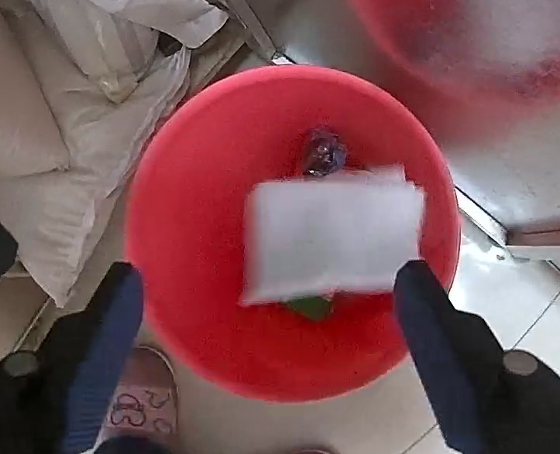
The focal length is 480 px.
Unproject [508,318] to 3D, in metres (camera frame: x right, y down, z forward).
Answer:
(0.271, 0.118, 0.517)

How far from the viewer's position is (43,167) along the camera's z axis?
0.456 m

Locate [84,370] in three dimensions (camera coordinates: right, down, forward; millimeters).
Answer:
(-37, 29, 83)

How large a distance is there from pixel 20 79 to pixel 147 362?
0.393 meters

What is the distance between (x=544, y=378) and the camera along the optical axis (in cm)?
7.2

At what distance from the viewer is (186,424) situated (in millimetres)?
612

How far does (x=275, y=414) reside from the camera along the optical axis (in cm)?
58.6

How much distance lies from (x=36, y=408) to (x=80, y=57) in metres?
0.444

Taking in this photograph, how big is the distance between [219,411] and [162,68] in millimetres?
440

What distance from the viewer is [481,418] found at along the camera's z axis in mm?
72

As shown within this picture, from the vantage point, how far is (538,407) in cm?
6.7

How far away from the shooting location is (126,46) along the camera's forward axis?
0.437 metres

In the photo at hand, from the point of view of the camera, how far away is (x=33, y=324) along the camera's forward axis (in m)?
0.650

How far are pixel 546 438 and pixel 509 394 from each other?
0.041 feet

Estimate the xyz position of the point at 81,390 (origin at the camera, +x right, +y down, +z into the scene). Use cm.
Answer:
(-3.7, 3.2, 8.0)

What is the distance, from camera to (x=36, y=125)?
428 millimetres
